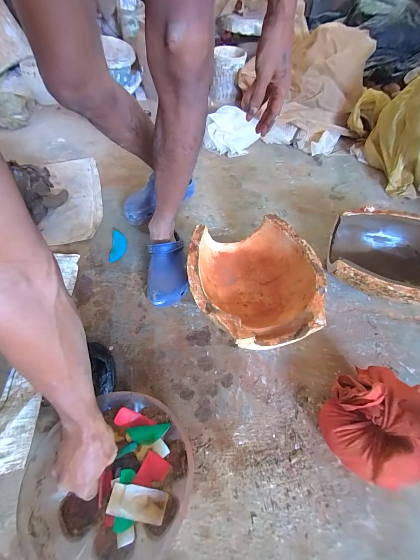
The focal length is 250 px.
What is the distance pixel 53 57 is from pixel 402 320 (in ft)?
3.090

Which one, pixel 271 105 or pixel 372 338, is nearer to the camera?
pixel 271 105

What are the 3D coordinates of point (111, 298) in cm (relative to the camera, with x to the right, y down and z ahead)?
(-26.9, 5.2, 67.6)

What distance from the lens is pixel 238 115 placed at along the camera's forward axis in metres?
1.149

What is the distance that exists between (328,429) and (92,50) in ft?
2.611

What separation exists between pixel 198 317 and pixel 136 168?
0.671 m

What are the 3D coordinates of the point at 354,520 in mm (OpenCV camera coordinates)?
(259, 430, 420)

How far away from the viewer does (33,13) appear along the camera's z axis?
0.391 meters

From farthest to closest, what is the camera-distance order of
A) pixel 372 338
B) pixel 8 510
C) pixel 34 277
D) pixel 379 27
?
pixel 379 27, pixel 372 338, pixel 8 510, pixel 34 277

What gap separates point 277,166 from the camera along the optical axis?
1.089 metres

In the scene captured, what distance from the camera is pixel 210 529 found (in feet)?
1.348

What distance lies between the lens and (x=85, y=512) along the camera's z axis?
0.411m

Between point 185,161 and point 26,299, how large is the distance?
37.6cm

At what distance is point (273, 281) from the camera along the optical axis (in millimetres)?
678

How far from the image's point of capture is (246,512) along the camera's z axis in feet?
1.393

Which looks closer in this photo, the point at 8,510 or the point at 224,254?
the point at 8,510

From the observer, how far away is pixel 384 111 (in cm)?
104.8

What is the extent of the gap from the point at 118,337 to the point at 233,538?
45.6 centimetres

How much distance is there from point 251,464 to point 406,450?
0.868 ft

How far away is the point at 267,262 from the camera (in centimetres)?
70.0

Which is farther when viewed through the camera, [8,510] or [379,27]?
[379,27]

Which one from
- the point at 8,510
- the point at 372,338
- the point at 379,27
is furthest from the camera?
the point at 379,27

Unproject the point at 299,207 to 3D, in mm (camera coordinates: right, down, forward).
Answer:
(332, -263, 932)
